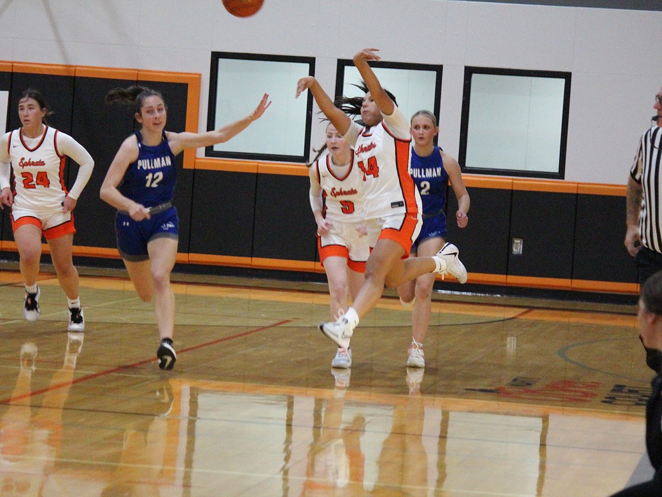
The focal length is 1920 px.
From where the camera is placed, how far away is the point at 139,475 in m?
7.01

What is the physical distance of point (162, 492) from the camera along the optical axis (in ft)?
21.7

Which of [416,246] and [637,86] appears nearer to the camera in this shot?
[416,246]

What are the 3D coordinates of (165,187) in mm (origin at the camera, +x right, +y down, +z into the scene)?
(-1049, -385, 12158)

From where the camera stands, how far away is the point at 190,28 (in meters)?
23.7

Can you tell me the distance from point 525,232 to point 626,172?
1415 millimetres

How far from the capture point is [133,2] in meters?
23.8

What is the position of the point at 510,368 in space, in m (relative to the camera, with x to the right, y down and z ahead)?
(1.23, 0.82, 13.21)

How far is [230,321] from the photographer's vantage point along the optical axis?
16.5 m

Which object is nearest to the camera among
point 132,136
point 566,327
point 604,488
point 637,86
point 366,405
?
point 604,488

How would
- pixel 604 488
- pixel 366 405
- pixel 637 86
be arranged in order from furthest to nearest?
pixel 637 86
pixel 366 405
pixel 604 488

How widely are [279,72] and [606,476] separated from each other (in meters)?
16.6

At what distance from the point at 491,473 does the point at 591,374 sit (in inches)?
221

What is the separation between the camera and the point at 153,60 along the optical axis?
938 inches

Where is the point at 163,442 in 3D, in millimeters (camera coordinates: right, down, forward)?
(-702, 812, 8044)

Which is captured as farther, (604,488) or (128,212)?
(128,212)

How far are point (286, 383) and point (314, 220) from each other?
41.5ft

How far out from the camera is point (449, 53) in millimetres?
23188

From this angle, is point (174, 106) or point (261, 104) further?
point (174, 106)

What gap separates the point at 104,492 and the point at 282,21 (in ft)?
56.7

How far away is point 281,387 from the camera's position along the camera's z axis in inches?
432

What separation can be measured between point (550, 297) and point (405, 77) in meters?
3.24

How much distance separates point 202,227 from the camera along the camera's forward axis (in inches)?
946
